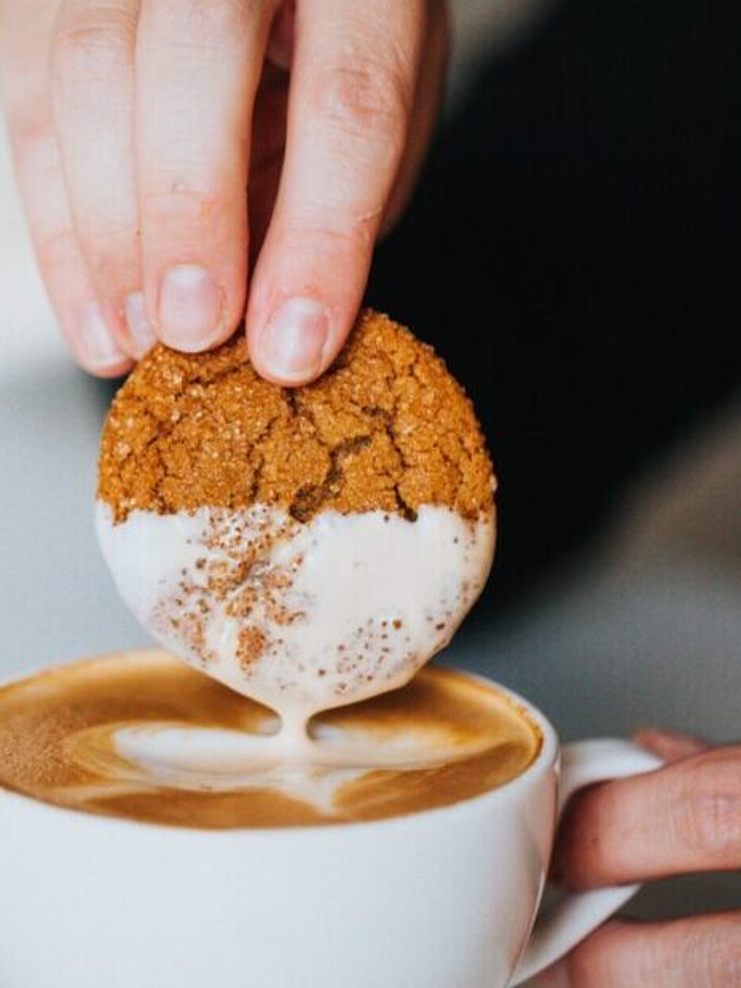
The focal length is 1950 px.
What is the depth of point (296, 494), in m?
0.30
